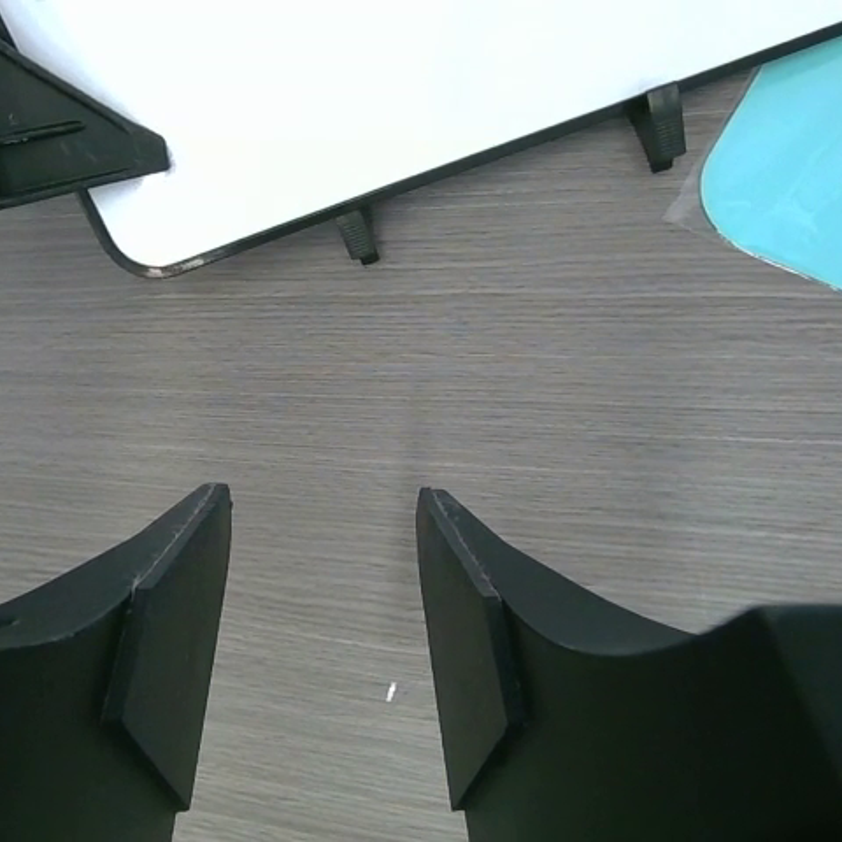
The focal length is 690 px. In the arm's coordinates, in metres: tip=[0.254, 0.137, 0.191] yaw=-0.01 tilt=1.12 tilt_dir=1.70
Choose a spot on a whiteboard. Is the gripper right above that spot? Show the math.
Whiteboard: at (292, 106)
Where the gripper would land: (433, 544)
Gap right in the image ≈ -0.046 m
Gap up in the image ≈ 0.184 m
Image right, in the arm's axes = (cos(yaw), sin(yaw)) = (cos(-0.01), sin(-0.01)) = (1.000, -0.010)
Image up, in the arm's axes = (-sin(yaw), cos(yaw)) = (0.010, 1.000)
Move = gap right · image right + gap up · image up = -0.046 · (1.000, -0.010) + 0.184 · (0.010, 1.000) = (-0.044, 0.184) m
Goal = tip + move = (0.254, 0.137) + (-0.044, 0.184) = (0.210, 0.321) m
Distance to move = √((-0.044)² + 0.184²) = 0.189 m
Lined up (within 0.02 m)? 0.189 ≥ 0.02, so no
